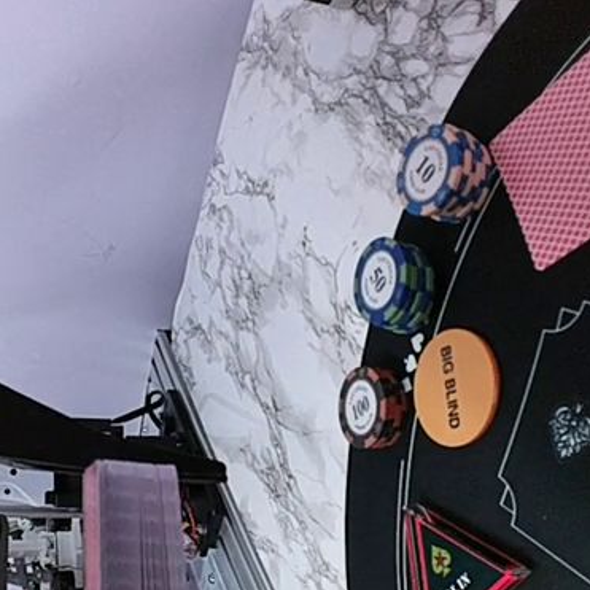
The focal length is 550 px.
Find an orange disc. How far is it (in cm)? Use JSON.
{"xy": [457, 392], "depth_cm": 21.6}
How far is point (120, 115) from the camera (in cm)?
54.9
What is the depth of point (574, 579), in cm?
15.7
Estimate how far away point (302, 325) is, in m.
0.35
